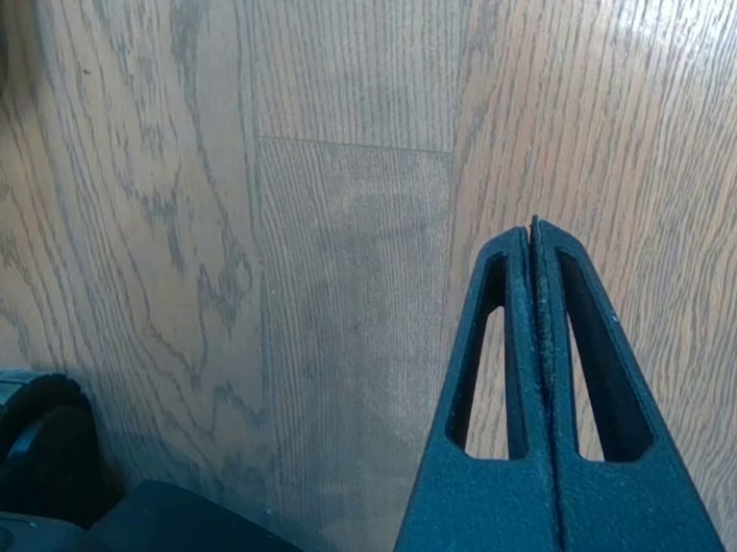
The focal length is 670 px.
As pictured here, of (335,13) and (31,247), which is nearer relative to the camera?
(335,13)

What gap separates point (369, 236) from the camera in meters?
0.454

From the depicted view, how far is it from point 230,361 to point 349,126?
0.646 feet

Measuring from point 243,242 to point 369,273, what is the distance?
0.087 m

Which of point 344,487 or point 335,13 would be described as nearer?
point 335,13

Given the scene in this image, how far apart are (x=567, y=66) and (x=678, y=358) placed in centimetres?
21.9

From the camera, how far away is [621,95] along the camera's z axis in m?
0.391

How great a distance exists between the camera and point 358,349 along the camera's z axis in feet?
1.601

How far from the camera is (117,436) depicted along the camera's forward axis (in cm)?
55.4

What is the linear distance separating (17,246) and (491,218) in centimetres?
32.9

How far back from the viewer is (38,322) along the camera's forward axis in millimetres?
526

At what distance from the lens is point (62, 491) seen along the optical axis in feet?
1.668

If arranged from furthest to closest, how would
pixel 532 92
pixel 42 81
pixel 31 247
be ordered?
pixel 31 247 → pixel 42 81 → pixel 532 92

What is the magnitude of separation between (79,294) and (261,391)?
144 mm

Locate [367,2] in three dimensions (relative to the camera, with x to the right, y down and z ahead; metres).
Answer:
(0.000, -0.163, 0.400)

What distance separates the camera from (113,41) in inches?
17.18

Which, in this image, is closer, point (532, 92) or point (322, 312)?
point (532, 92)

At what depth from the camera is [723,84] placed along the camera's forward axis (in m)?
0.378

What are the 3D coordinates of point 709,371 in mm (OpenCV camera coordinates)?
(243, 68, 448)

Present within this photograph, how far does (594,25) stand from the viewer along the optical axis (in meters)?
0.380

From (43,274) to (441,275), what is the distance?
28.1 cm

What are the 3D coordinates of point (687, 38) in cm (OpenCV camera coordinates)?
(18.9, -14.3, 37.3)

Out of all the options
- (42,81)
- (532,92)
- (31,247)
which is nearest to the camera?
(532,92)
